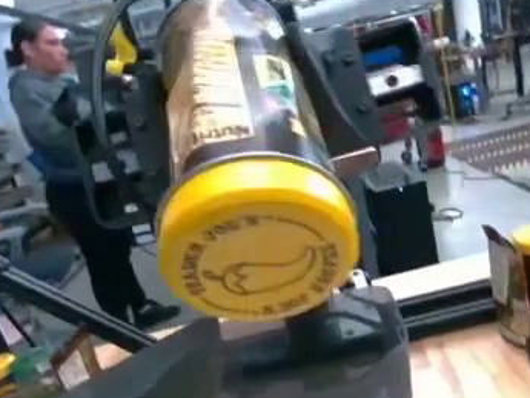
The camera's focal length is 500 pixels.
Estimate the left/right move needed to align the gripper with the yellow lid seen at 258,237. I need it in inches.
Should be 1.0 in to the left.
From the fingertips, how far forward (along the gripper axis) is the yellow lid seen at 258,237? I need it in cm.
Something like 1.2 cm.
